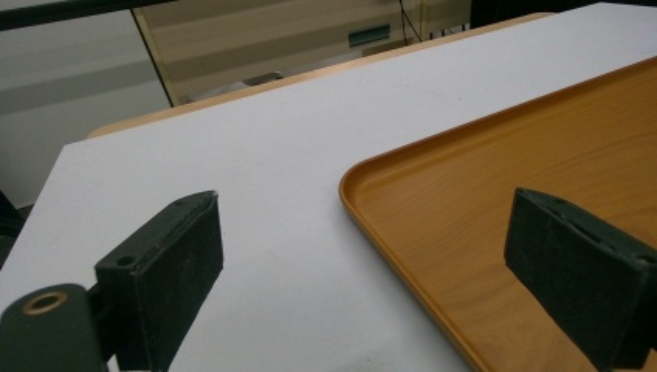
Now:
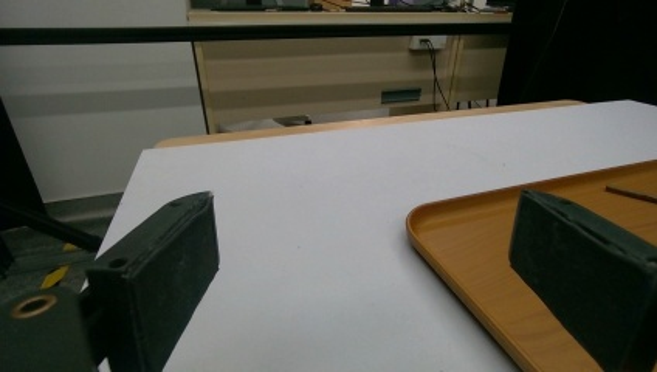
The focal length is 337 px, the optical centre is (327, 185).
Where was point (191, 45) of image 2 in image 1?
[131, 14]
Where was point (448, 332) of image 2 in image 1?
[379, 312]
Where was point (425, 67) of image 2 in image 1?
[390, 0]
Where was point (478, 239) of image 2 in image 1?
[421, 193]
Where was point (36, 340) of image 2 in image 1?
on the gripper
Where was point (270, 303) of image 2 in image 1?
hidden
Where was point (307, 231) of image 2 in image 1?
[234, 213]
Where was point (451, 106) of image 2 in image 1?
[424, 38]
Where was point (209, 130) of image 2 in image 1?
[174, 104]
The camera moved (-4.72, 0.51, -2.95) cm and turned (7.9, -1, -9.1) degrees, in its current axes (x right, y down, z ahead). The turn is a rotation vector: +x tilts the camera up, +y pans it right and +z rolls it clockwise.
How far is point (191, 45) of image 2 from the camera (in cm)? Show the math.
Match in image 1: (131, 14)
Lens distortion: small
With the camera's turn undone = (131, 14) rotated by (-7.9, 1, 9.1) degrees = (174, 44)
Parallax in x = 174 - 191 = -17 px
Pixels from centre = 174 - 327 = -153 px
Depth = (focal length * move right - pixels from centre * move ahead) / parallax = (337 * (-4.72) - (-153) * (-2.95)) / (-17) = (-1590.64 - 451.35) / (-17) = -2041.99 / (-17) = 120.1 cm
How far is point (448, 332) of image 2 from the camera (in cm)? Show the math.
Match in image 1: (379, 312)
Lens distortion: small
With the camera's turn undone = (379, 312) rotated by (-7.9, 1, 9.1) degrees = (363, 376)
Parallax in x = 363 - 448 = -85 px
Pixels from centre = 363 - 327 = 36 px
Depth = (focal length * move right - pixels from centre * move ahead) / parallax = (337 * (-4.72) - 36 * (-2.95)) / (-85) = (-1590.64 - (-106.2)) / (-85) = -1484.44 / (-85) = 17.5 cm
